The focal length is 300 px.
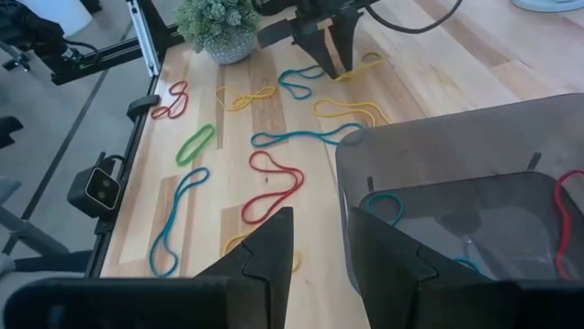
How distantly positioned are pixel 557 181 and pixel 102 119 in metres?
2.646

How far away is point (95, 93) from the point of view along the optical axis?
2.583m

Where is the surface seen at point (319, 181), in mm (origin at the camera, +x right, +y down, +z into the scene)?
(30, 19, 329)

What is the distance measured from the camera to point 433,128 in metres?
0.240

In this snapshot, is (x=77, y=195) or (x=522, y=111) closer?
(x=522, y=111)

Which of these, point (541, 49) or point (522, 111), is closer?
point (522, 111)

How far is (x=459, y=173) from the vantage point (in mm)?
277

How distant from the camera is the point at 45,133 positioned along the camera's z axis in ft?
7.744

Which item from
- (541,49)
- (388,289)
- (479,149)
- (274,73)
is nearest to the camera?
(388,289)

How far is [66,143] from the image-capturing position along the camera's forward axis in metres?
2.171

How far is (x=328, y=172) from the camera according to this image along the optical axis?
1.094 feet

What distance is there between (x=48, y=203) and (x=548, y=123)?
2302mm

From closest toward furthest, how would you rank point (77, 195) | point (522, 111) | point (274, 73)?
1. point (522, 111)
2. point (77, 195)
3. point (274, 73)

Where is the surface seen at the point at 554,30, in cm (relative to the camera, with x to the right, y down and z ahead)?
(34.1, -17.4, 38.4)

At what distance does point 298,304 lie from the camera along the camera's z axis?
0.252 meters

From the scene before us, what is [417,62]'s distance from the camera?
1.358 feet

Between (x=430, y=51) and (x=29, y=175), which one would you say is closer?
(x=430, y=51)

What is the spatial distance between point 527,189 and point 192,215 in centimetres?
33.7

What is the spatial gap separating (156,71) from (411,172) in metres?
0.534

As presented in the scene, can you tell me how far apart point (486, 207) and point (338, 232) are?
0.434ft

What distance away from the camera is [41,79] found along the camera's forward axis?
3.136m

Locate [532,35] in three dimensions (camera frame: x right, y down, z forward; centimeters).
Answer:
(31.7, -17.0, 38.9)

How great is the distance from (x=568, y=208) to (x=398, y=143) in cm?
14.8
